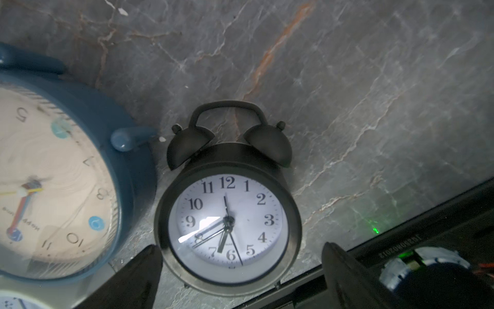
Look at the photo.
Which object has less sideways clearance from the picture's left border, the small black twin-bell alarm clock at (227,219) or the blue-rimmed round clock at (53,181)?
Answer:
the blue-rimmed round clock
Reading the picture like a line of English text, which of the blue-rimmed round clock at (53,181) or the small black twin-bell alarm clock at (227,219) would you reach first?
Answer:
the blue-rimmed round clock
